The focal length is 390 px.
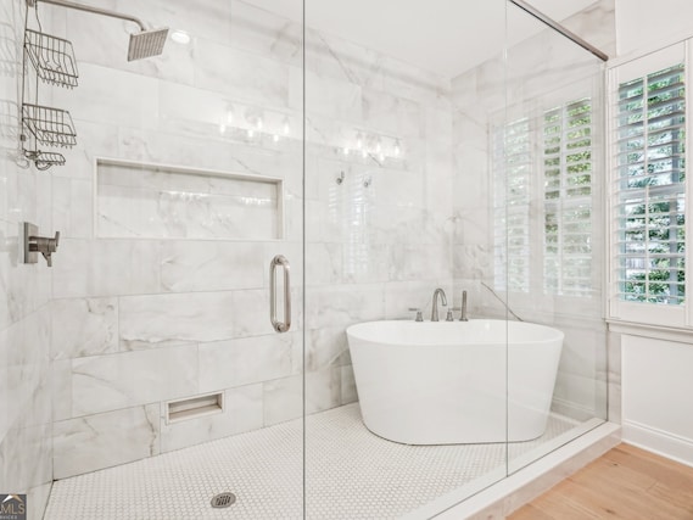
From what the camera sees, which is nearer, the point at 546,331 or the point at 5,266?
the point at 5,266

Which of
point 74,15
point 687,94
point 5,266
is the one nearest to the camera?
point 5,266

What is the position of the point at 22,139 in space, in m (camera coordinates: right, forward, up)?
(-1.13, 1.33, 0.42)

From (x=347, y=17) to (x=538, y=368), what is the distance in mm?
2189

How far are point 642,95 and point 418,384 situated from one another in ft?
7.29

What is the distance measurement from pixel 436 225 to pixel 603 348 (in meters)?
1.42

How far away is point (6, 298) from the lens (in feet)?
3.51

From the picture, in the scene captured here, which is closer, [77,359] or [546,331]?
[77,359]

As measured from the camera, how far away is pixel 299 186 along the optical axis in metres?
1.96

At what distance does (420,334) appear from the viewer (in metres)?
2.52

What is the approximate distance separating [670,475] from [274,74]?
9.92 ft

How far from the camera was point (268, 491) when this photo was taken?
68.7 inches

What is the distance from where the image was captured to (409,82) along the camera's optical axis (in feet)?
7.73

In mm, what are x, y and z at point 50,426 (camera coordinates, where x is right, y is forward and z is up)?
(-1330, 1715, -749)

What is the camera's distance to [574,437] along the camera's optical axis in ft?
7.81

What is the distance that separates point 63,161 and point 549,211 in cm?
264

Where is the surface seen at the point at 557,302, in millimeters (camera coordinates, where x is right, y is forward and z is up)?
(1312, 2450, -266)

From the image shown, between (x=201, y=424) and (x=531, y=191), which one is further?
(x=531, y=191)

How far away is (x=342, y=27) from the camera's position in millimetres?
1968

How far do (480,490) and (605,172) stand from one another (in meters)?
2.11

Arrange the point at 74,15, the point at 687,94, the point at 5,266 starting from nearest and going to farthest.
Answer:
1. the point at 5,266
2. the point at 74,15
3. the point at 687,94

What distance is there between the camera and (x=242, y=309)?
6.79 feet

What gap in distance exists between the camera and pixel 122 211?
5.98 feet
